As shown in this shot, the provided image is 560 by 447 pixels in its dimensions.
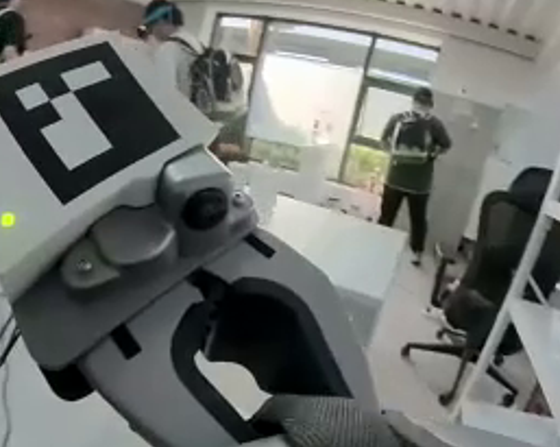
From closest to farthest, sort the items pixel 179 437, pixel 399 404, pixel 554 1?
pixel 179 437, pixel 399 404, pixel 554 1

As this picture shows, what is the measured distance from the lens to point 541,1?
2.228 meters

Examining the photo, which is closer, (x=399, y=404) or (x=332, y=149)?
(x=399, y=404)

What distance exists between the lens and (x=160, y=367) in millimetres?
104

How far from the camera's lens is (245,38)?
4955 millimetres

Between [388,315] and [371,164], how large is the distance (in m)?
2.967

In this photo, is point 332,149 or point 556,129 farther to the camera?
point 332,149

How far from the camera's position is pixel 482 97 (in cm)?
342.4

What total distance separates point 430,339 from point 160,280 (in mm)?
2084

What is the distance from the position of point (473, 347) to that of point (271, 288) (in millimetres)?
1476

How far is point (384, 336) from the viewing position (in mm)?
1846

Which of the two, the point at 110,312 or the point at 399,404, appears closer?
the point at 110,312

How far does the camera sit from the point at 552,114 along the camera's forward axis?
3097mm

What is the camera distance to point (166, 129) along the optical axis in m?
0.125

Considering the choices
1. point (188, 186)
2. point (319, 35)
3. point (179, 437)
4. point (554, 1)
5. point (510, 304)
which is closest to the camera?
point (179, 437)

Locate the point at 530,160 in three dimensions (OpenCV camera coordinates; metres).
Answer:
(2.994, -0.871, 3.262)

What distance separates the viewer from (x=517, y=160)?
3.314 meters

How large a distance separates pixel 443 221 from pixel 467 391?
9.729ft

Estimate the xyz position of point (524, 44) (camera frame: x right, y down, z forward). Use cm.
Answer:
(281.5, -233.9, 310.3)

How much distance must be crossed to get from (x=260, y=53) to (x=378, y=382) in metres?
4.912

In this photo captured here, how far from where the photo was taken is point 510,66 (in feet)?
10.616

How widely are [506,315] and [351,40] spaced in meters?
4.497

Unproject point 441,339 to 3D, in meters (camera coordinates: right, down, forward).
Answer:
(0.986, 0.728, 1.806)
